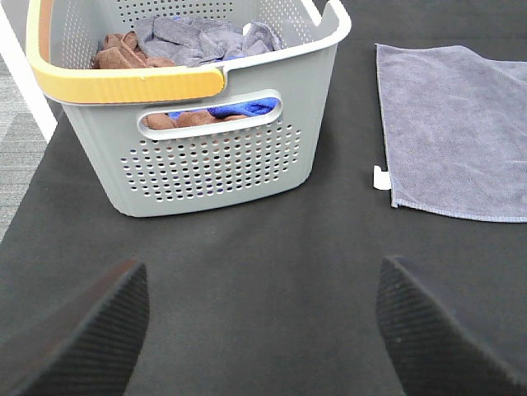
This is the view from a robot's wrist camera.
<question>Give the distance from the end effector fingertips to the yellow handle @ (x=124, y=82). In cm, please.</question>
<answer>22.2 centimetres</answer>
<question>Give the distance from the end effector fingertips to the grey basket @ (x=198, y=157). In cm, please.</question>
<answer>26.6 centimetres</answer>
